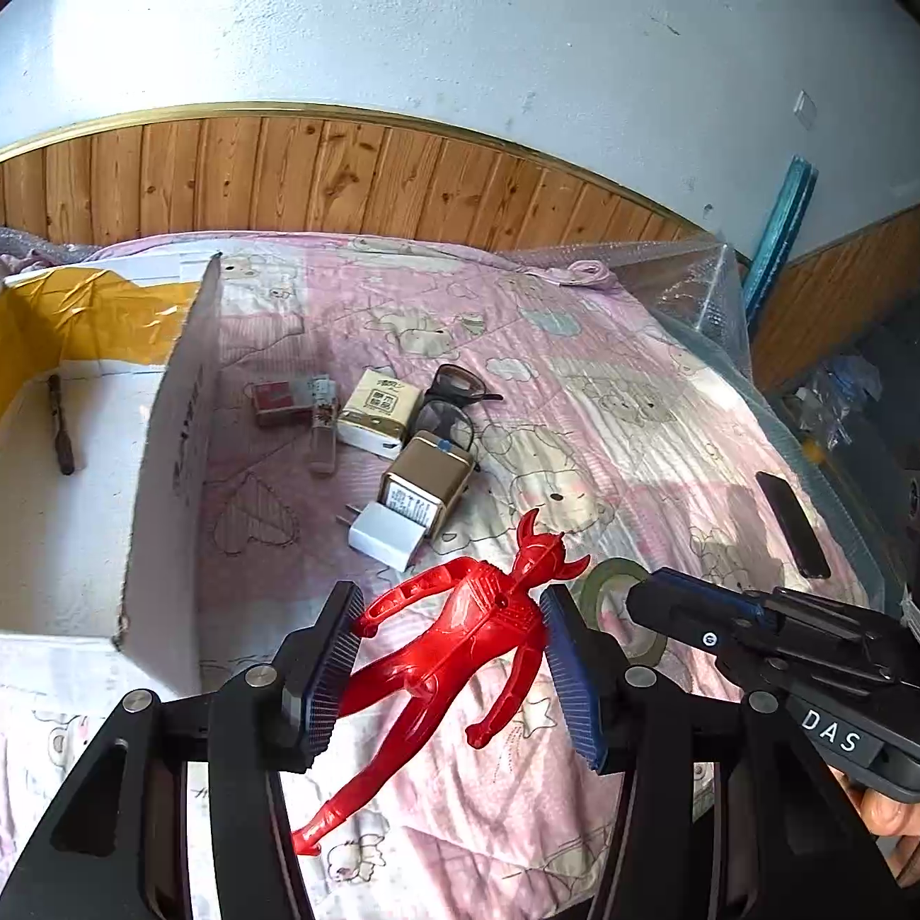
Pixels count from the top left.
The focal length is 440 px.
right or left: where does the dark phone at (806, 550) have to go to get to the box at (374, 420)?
left

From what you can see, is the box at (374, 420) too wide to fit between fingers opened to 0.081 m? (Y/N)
N

